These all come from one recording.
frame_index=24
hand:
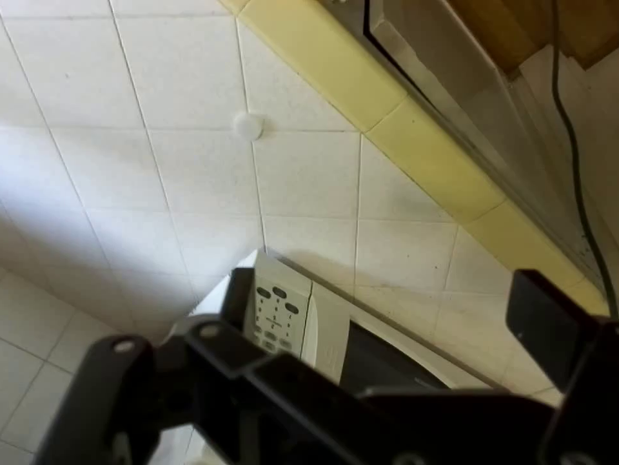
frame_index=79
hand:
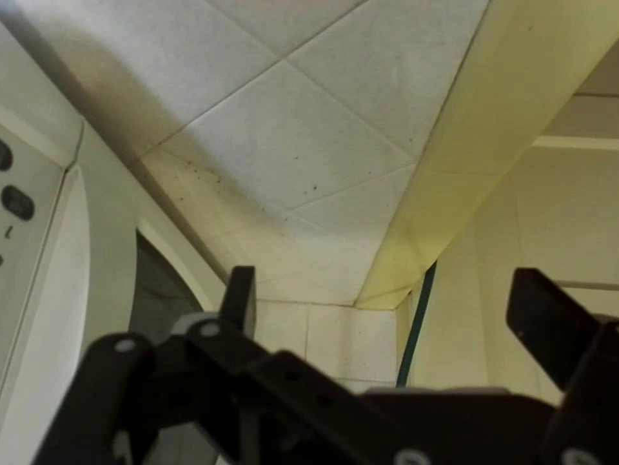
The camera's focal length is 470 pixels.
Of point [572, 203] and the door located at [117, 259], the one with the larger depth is point [572, 203].
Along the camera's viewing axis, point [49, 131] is 188 millimeters out.
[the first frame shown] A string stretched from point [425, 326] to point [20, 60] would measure 549 millimeters.
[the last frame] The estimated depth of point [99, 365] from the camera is 99 millimeters.
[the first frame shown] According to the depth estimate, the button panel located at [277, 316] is 498 millimeters from the camera.
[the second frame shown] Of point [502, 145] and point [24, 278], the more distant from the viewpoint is point [502, 145].
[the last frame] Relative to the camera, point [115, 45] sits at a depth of 202 millimeters.
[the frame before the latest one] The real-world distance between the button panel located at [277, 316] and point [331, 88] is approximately 236 millimeters.
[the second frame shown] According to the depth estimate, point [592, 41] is 186 millimeters from the camera.
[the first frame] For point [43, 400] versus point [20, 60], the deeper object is point [43, 400].
